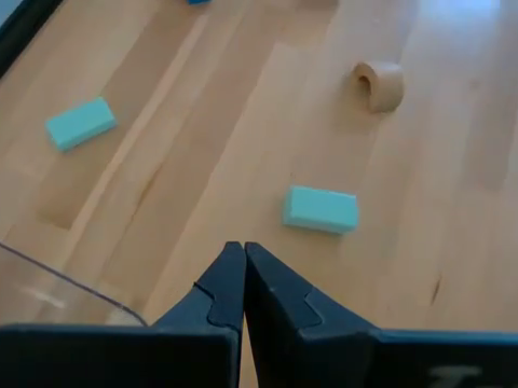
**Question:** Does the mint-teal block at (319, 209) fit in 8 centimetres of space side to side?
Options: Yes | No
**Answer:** Yes

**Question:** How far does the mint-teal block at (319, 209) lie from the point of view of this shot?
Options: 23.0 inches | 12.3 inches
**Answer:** 12.3 inches

